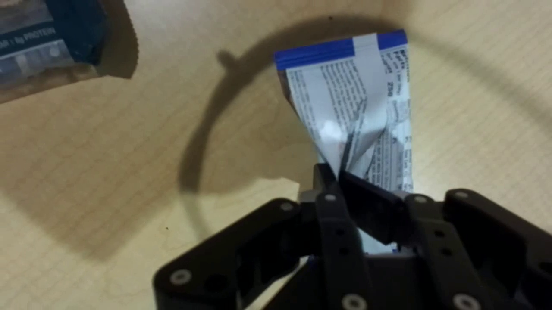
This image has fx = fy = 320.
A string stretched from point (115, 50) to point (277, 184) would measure 11.4 centimetres.
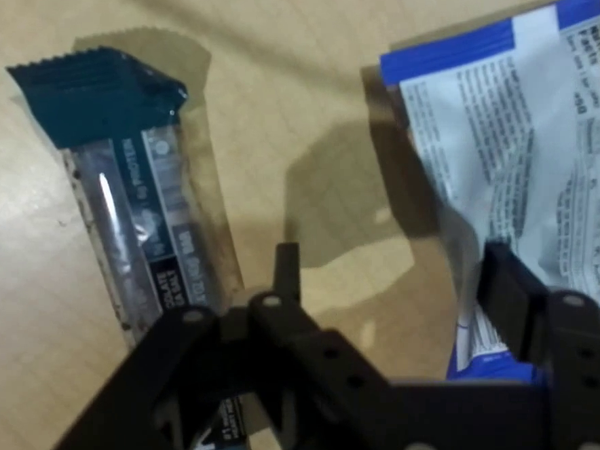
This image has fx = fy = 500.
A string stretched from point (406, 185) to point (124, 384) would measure 11.6 centimetres.
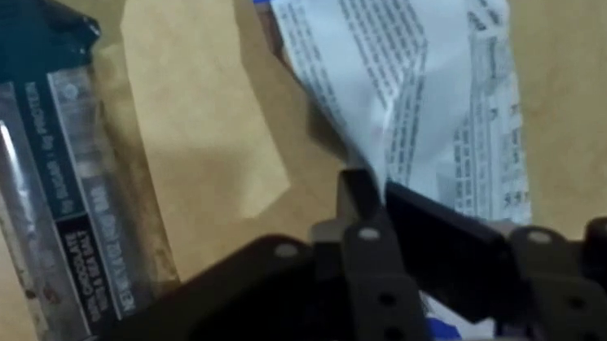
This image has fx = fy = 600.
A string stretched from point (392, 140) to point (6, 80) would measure 10.2 centimetres.
